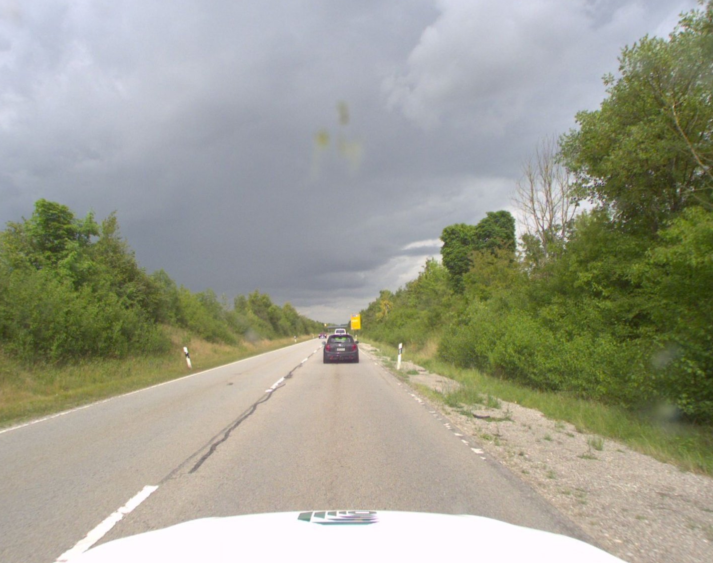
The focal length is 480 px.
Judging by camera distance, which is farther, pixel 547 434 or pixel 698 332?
pixel 698 332

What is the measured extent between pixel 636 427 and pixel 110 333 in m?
19.8

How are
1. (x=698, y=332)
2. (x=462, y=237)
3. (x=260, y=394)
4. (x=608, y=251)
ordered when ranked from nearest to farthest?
(x=698, y=332), (x=260, y=394), (x=608, y=251), (x=462, y=237)

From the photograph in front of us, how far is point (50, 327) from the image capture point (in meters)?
15.8

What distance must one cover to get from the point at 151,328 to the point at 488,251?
60.3ft

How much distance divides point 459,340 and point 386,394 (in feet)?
26.9

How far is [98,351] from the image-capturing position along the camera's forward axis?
19647mm

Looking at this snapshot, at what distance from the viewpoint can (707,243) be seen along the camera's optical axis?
22.3ft

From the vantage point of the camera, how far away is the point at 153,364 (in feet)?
75.3

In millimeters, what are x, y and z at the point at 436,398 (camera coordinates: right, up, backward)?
(1718, -2559, -10514)

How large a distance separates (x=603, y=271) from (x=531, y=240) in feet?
21.1

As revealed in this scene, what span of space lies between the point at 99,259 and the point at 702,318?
25364 millimetres

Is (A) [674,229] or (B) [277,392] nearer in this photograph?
(A) [674,229]

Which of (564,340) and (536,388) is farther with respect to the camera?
(536,388)

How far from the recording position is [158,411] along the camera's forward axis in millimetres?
9271

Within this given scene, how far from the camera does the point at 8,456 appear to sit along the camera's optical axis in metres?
5.79

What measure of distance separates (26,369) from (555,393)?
15585 millimetres

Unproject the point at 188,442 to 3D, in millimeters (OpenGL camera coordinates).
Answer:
(-2399, -2252, -6551)

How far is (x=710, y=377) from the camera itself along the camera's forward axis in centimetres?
829

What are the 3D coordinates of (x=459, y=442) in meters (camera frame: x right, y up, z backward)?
(1.36, -2.13, -6.35)

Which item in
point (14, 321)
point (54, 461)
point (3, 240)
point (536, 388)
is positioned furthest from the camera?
point (3, 240)

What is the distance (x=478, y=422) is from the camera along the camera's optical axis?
795 cm

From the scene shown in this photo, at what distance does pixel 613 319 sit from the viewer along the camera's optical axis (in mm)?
12647
